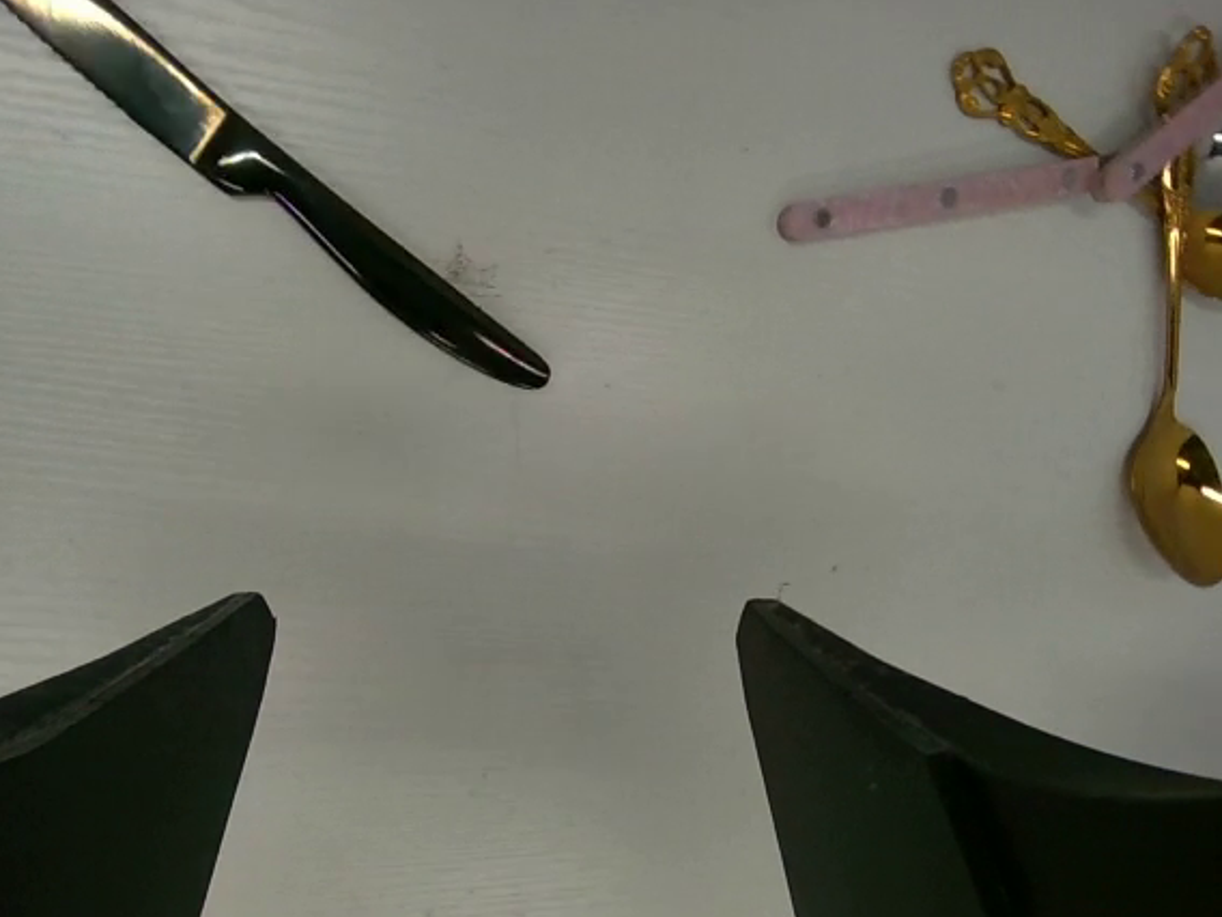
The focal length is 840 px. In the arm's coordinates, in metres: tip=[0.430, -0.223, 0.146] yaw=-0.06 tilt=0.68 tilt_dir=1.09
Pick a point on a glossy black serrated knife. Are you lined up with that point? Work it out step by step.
Glossy black serrated knife: at (205, 125)
Going straight down, the gripper lands at: (395, 472)
Error right in the image ≈ -0.047 m
Error up in the image ≈ 0.097 m
Image right, in the arm's axes = (cos(yaw), sin(yaw)) = (cos(-0.06), sin(-0.06)) = (0.998, -0.060)
Image up, in the arm's axes = (-sin(yaw), cos(yaw)) = (0.060, 0.998)
Move = error right × image right + error up × image up = -0.047 × (0.998, -0.060) + 0.097 × (0.060, 0.998) = (-0.041, 0.100) m
New position = tip + move = (0.430, -0.223) + (-0.041, 0.100) = (0.389, -0.123) m
Length of the move = √((-0.041)² + 0.100²) = 0.108 m
Lined up (within 0.02 m)? 0.108 ≥ 0.02, so no
